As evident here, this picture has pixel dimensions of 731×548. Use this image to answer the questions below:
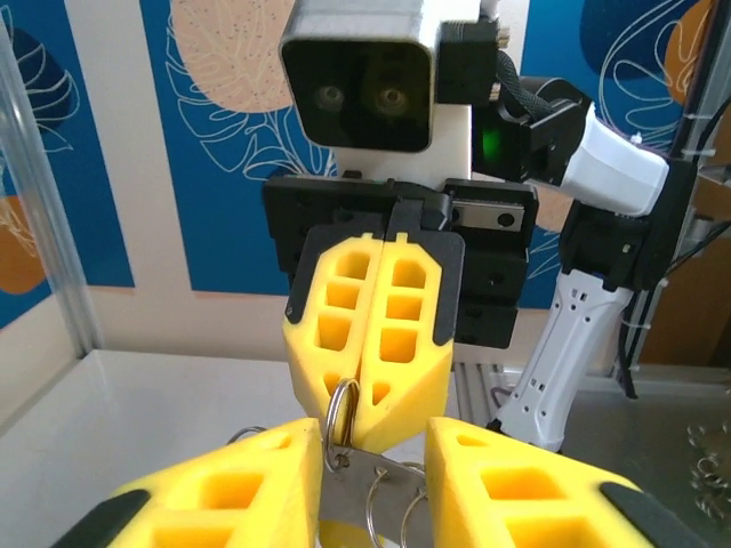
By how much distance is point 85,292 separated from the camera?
85.4 centimetres

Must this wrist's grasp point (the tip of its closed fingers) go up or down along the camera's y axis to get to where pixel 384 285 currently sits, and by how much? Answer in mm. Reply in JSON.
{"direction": "up", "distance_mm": 31}

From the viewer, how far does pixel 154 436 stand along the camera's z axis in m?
0.685

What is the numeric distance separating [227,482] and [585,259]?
446 mm

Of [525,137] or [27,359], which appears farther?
[27,359]

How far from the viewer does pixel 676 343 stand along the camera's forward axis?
850 millimetres

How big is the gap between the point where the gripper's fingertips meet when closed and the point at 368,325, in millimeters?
42

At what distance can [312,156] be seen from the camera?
27.72 inches

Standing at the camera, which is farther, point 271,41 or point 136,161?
point 136,161

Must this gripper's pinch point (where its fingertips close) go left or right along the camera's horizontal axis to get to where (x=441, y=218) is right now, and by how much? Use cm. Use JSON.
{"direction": "right", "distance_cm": 2.3}

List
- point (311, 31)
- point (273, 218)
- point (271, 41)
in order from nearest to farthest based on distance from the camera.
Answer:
1. point (311, 31)
2. point (273, 218)
3. point (271, 41)

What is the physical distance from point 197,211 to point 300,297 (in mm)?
692

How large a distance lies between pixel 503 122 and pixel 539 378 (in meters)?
0.325

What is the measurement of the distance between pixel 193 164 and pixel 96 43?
213 mm

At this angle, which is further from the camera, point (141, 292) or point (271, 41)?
point (141, 292)

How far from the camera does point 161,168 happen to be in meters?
0.737

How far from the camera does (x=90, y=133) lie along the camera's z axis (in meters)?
0.720

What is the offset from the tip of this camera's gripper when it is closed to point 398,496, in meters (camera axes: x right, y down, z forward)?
(0.007, 0.024, 0.024)

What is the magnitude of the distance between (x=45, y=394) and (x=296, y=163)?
592 mm

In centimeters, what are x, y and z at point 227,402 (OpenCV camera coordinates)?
(-23.2, 21.7, 75.1)

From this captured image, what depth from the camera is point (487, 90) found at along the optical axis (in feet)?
0.419

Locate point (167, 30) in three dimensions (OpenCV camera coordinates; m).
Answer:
(-0.286, -0.350, 0.640)

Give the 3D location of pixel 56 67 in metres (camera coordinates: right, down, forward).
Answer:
(-0.472, -0.313, 0.678)

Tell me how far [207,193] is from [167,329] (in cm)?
30.3

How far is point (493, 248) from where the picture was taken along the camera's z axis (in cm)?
17.2

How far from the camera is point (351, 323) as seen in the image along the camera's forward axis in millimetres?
132

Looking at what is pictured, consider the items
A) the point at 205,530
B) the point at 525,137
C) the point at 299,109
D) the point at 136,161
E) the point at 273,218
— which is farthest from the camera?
the point at 136,161
